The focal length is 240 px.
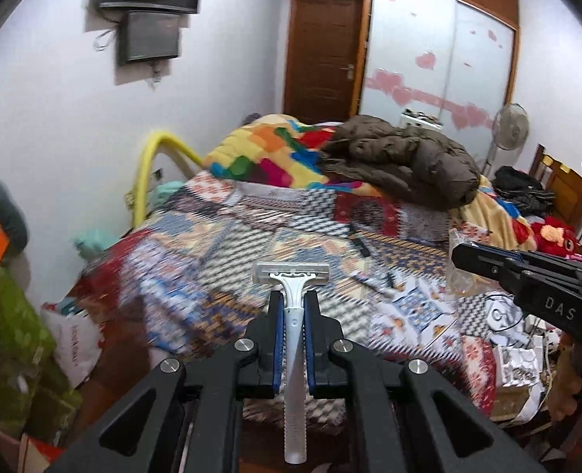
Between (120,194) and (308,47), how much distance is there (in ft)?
8.396

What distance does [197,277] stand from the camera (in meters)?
0.458

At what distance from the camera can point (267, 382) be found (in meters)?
0.064

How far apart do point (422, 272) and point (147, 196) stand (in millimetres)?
1346

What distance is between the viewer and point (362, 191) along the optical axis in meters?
0.684

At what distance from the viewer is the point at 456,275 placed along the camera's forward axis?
0.150m

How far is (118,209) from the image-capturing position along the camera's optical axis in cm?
104.2

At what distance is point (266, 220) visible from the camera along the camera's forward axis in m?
0.638

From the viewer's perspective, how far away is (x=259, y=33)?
1.765 meters

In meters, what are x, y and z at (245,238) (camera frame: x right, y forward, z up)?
(-0.111, 0.578, -0.005)

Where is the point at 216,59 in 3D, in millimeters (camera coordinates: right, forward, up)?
(-567, 1399, 1333)

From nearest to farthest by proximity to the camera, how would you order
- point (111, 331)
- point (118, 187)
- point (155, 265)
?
point (155, 265) < point (111, 331) < point (118, 187)

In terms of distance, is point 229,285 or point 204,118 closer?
point 229,285

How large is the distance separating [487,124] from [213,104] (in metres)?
2.531

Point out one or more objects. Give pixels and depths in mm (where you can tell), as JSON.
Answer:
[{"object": "fan", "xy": [510, 128]}, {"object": "white disposable razor", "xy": [294, 338], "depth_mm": 105}, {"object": "patchwork bed", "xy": [255, 227], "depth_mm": 615}, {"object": "brown jacket", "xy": [405, 161], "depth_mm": 628}]

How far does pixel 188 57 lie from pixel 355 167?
133.2 centimetres

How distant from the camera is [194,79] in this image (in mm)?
1279

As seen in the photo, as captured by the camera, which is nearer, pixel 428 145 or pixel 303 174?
pixel 428 145
